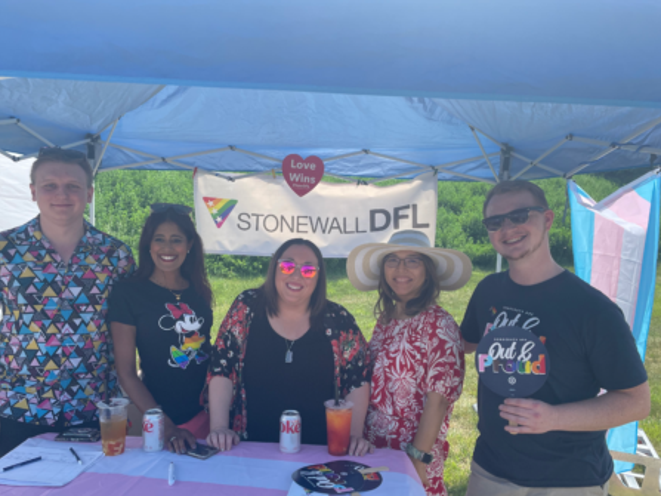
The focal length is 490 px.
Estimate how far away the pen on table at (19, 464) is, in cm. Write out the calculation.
Endpoints: (2, 470), (41, 457)
Actual span ~ 12.6 cm
Span in the image = sqrt((41 - 2)**2 + (470 - 457)**2) = 41 px
Depth = focal length * actual span / span in the image = 490 * 12.6 / 41 = 150.6 cm
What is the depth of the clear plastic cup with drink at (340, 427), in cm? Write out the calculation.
Endpoints: (340, 400), (338, 455)
Actual span ~ 18.2 cm
Span in the image = sqrt((340 - 338)**2 + (455 - 400)**2) = 55 px
Depth = focal length * actual span / span in the image = 490 * 18.2 / 55 = 162.1 cm
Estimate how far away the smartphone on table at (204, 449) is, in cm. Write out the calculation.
Endpoints: (185, 454), (218, 451)
Actual span ~ 10.9 cm
Span in the image = sqrt((218 - 185)**2 + (454 - 451)**2) = 33 px
Depth = focal length * actual span / span in the image = 490 * 10.9 / 33 = 161.8 cm
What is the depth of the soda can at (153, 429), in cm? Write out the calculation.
Endpoints: (153, 408), (153, 452)
Actual span ~ 14.4 cm
Span in the image = 452 - 408 = 44 px
Depth = focal length * actual span / span in the image = 490 * 14.4 / 44 = 160.4 cm
